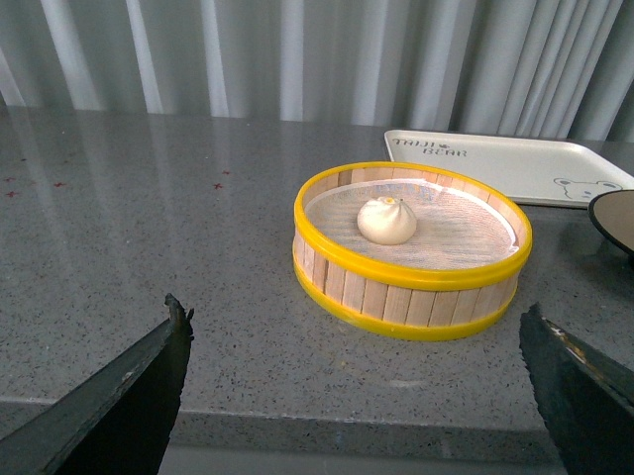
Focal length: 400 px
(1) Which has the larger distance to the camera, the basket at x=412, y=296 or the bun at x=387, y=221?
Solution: The farther one is the bun.
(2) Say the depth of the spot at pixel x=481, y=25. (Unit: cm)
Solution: Its depth is about 72.2 centimeters.
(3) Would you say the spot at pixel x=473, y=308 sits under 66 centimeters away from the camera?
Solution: Yep.
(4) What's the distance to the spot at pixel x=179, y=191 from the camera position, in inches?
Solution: Depth: 20.5 inches.
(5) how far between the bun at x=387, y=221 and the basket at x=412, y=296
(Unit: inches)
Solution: Estimated: 3.8 inches.
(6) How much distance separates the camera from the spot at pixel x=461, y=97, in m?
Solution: It's roughly 0.808 meters from the lens.
